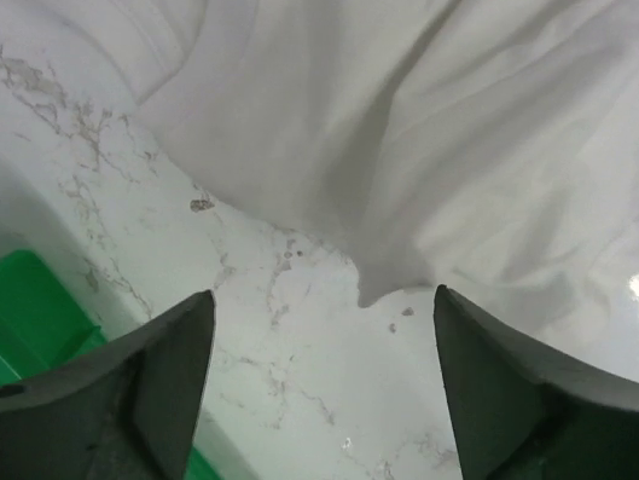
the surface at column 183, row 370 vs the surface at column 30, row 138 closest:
the surface at column 183, row 370
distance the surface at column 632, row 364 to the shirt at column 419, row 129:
6.6 inches
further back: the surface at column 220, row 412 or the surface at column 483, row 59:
the surface at column 220, row 412
